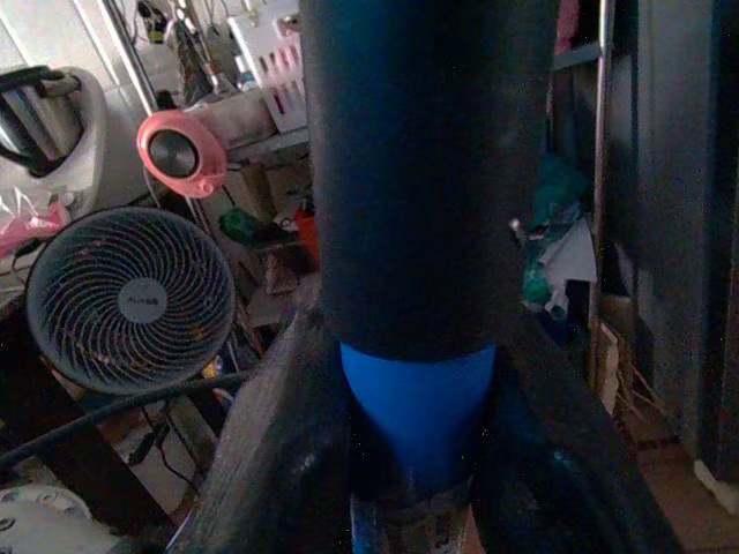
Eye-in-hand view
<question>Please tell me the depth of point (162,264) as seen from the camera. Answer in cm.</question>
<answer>72.2 centimetres</answer>
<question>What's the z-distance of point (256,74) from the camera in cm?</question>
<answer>81.4 centimetres</answer>
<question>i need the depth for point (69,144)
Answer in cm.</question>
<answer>115.1 centimetres</answer>
